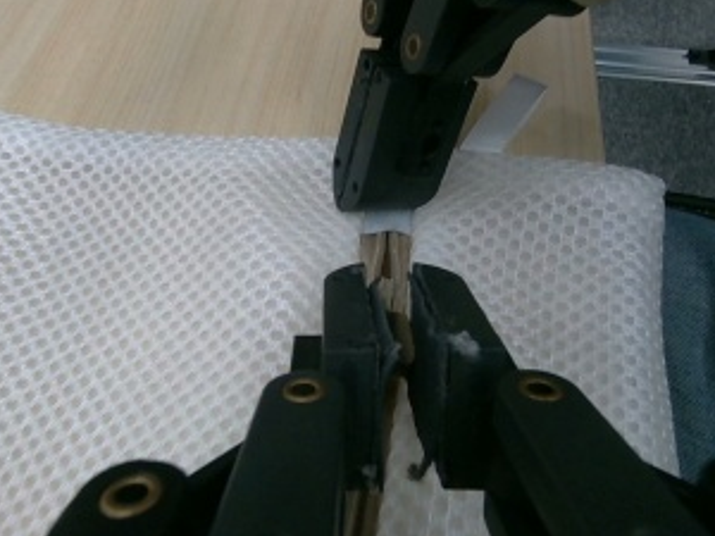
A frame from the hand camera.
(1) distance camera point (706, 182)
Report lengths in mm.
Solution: 985
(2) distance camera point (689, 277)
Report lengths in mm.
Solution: 200
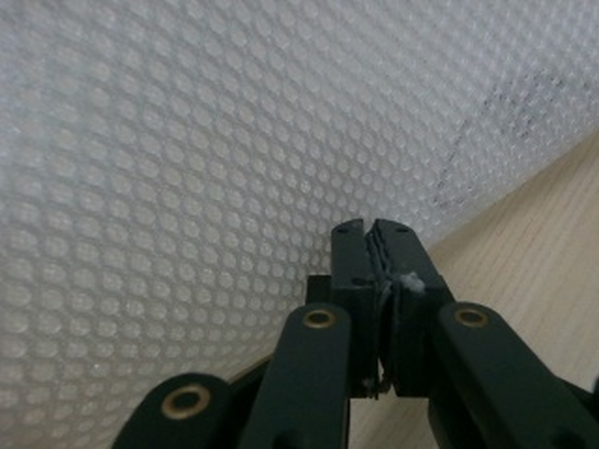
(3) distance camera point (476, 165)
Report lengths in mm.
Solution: 116
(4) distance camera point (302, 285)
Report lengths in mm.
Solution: 109
